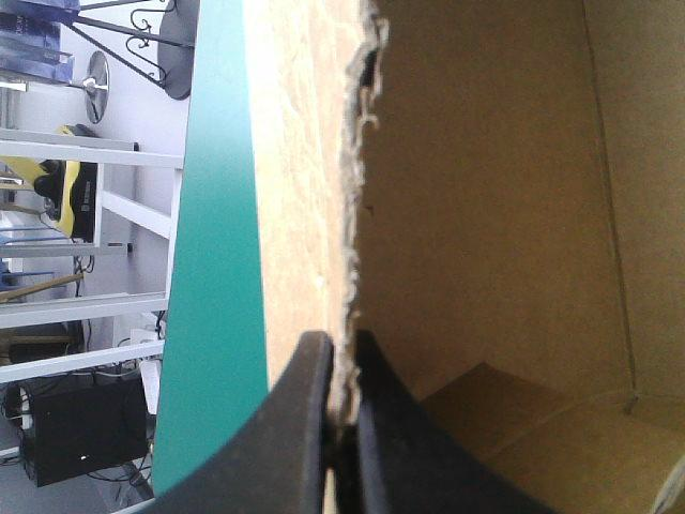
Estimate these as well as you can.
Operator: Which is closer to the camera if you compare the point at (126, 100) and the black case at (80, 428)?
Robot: black case at (80, 428)
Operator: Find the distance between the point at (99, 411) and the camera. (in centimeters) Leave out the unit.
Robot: 225.3
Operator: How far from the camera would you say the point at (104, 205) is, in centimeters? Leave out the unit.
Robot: 258.0
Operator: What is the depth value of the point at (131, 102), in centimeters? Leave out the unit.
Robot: 266.5
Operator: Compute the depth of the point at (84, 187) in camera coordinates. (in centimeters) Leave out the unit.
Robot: 255.7
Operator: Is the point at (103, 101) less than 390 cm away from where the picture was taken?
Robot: Yep
